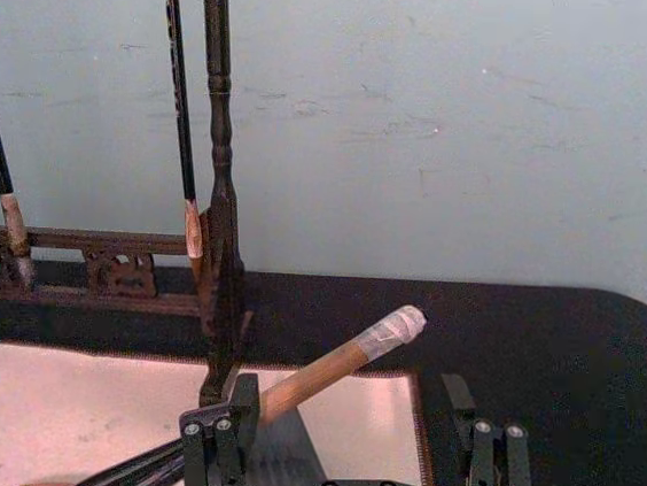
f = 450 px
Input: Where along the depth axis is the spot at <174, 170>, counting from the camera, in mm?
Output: 451
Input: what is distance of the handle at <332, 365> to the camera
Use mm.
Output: 209
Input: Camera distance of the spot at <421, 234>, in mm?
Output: 457
